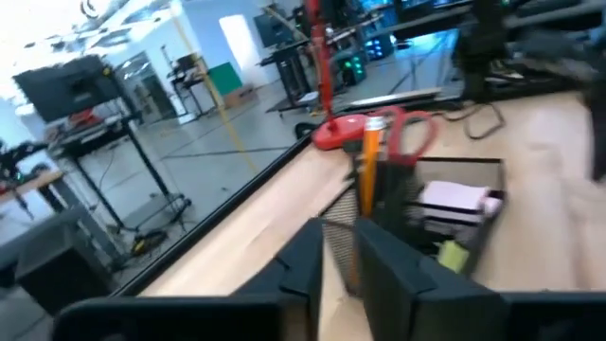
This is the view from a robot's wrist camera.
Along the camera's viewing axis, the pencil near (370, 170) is 12.2 inches out.
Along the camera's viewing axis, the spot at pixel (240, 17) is 208.8 inches out.
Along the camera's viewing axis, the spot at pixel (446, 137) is 22.3 inches out.
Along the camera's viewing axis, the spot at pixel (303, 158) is 28.2 inches out.
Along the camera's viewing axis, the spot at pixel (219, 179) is 136.6 inches out.
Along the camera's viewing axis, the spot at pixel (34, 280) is 58.0 inches out.
